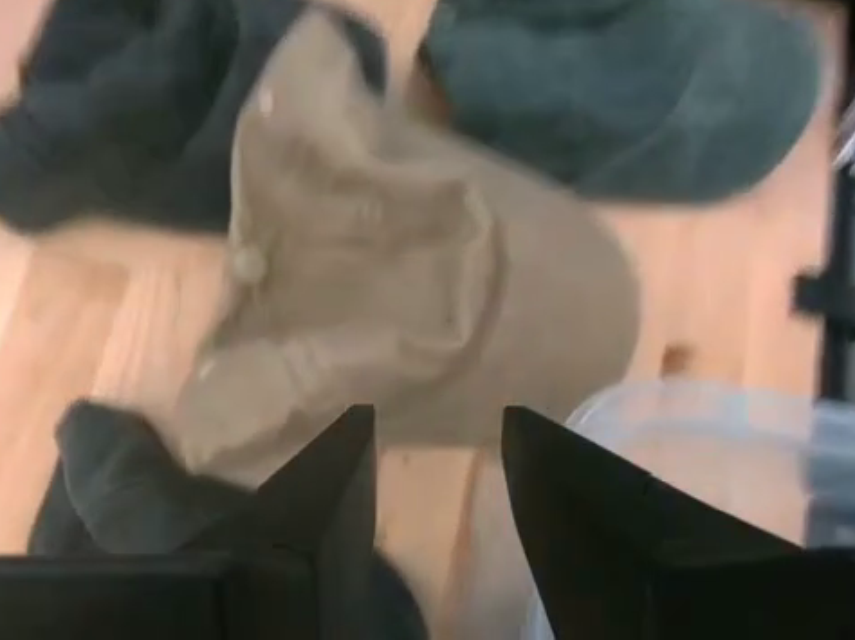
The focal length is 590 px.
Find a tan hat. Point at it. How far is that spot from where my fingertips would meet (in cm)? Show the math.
Where the fingertips would meet: at (432, 423), depth ≈ 11.0 cm
Tan hat: at (432, 287), depth ≈ 23.5 cm
Ahead = object depth − fingertip depth = 23.5 − 11.0 = 12.5 cm
Right of the fingertips ≈ 1.2 cm
Down from the fingertips ≈ -3.3 cm
Total distance = √(ahead² + right² + down²) = √(12.5² + 1.2² + (-3.3)²) = 13.0 cm
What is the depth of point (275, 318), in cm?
24.8
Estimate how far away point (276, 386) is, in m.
0.22
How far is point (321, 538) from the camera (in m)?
0.06
